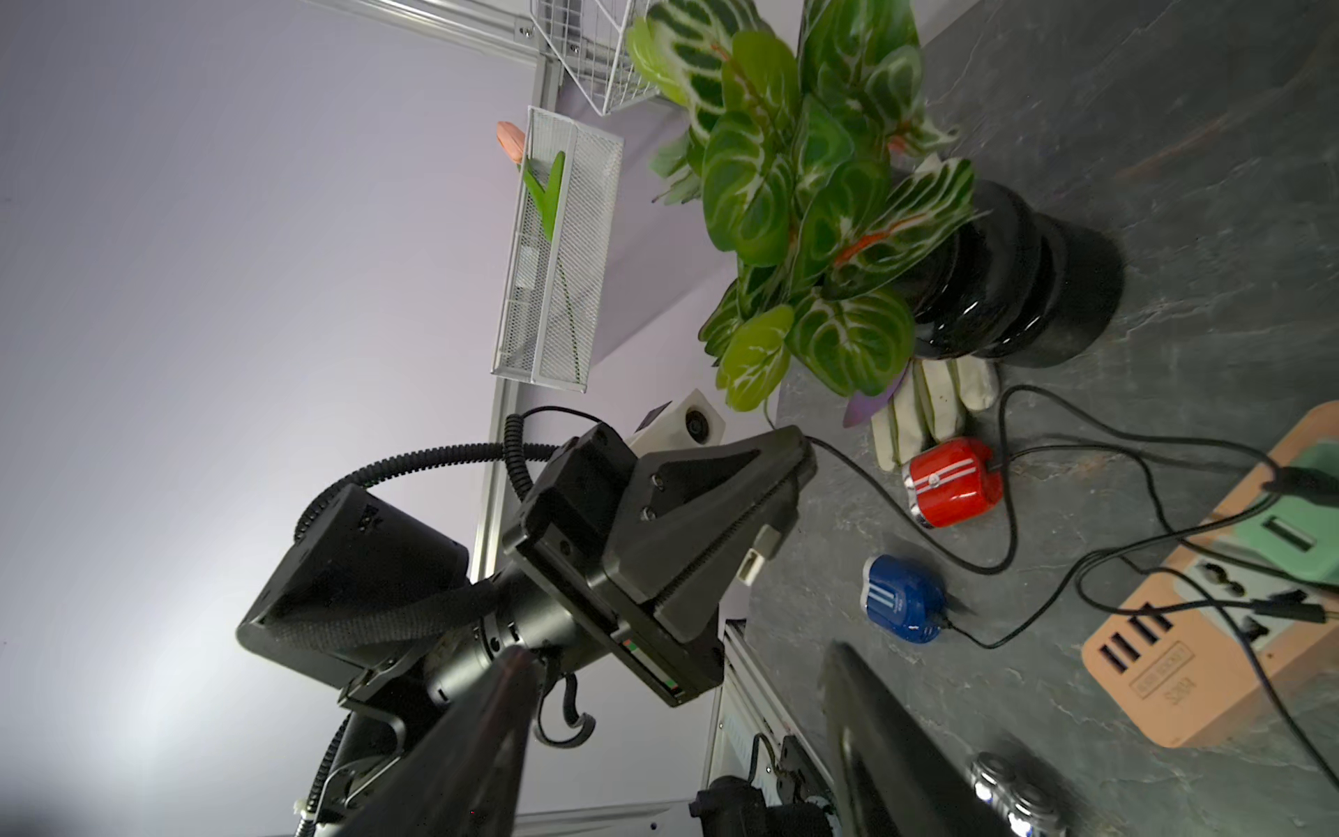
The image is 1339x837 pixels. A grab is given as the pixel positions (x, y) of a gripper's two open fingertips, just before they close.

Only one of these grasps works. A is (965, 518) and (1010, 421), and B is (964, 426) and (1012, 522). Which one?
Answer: B

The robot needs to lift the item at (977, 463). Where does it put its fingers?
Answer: [[962, 430], [997, 529]]

